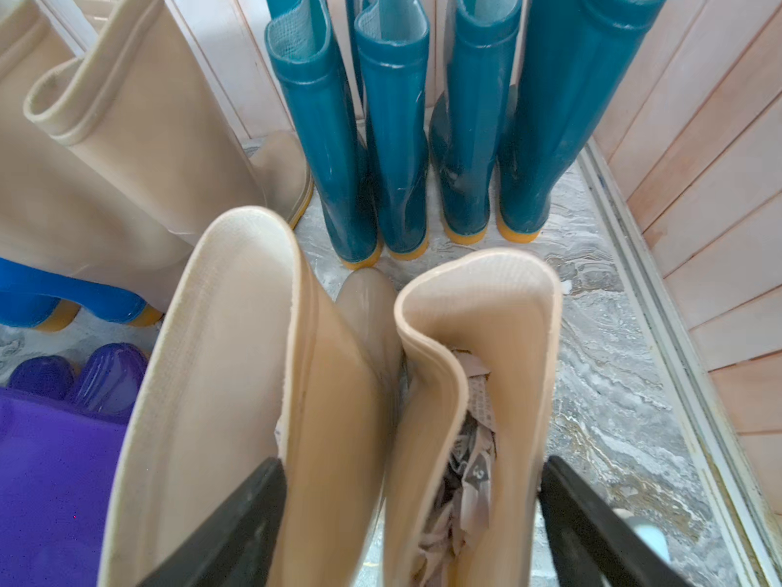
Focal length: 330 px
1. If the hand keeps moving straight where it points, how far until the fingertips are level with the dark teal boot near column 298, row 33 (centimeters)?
18.5 centimeters
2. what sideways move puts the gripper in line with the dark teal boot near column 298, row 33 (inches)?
2.9 inches to the left
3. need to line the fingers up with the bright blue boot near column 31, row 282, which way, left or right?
Left
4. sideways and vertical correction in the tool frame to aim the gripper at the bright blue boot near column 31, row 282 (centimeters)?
36.4 centimeters to the left and 4.4 centimeters down
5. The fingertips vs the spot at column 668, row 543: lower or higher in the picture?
Higher
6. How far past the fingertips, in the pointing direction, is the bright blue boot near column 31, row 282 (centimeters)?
21.3 centimeters
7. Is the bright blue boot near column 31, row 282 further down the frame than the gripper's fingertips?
No
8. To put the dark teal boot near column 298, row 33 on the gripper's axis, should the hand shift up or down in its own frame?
Up
